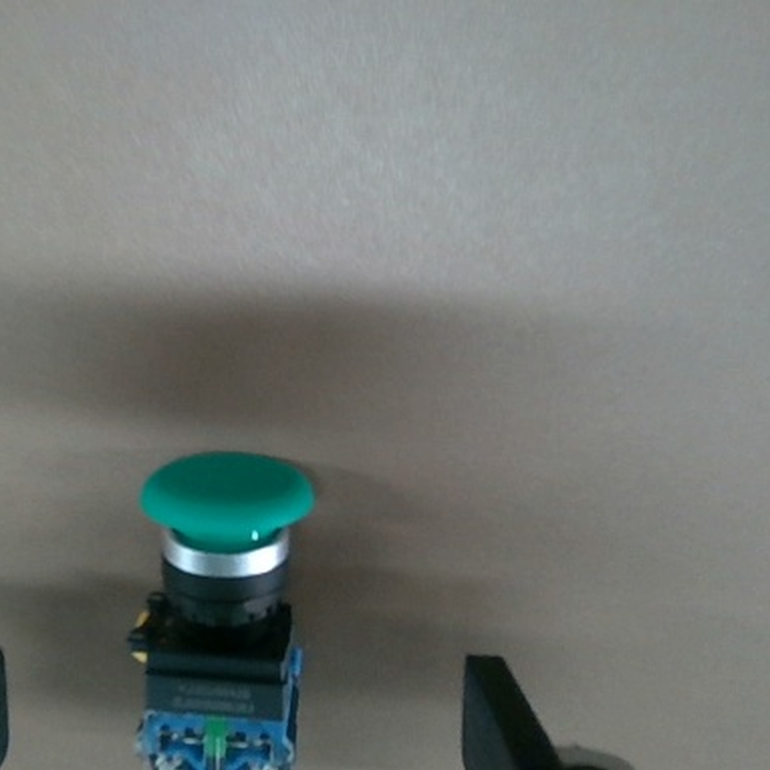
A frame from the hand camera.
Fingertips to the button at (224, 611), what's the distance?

0.6 in

